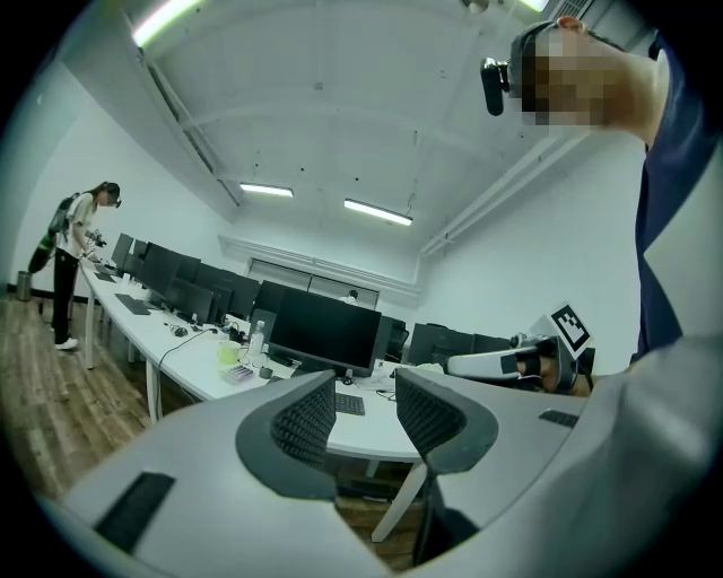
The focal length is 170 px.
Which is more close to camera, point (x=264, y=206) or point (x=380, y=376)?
Point (x=380, y=376)
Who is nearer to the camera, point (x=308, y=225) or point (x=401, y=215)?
Point (x=401, y=215)
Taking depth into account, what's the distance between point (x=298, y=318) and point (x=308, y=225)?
3.70 metres
